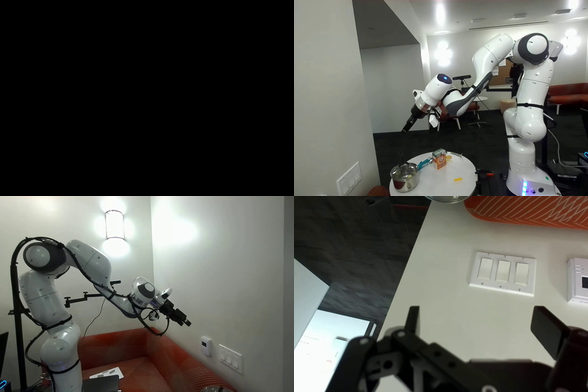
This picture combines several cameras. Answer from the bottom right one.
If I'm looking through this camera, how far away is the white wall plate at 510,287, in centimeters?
52.7 centimeters
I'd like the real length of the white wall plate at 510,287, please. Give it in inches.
6.4 inches
